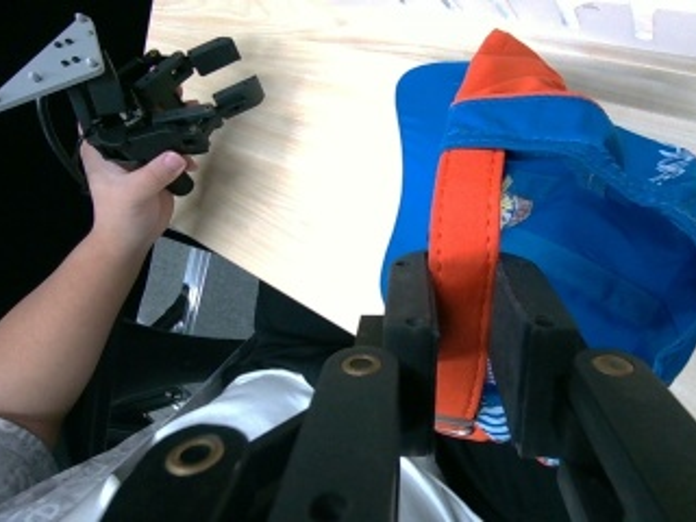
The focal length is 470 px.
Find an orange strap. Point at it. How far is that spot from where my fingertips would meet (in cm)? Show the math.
Where the fingertips would meet: at (454, 288), depth ≈ 11.2 cm
Orange strap: at (464, 238), depth ≈ 11.0 cm
Ahead = object depth - fingertip depth = 11.0 - 11.2 = -0.2 cm
Right of the fingertips ≈ 0.2 cm
Down from the fingertips ≈ -1.2 cm
Distance = √(ahead² + right² + down²) = √((-0.2)² + 0.2² + (-1.2)²) = 1.2 cm
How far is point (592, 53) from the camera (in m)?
0.285
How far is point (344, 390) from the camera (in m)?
0.066
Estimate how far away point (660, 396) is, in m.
0.064
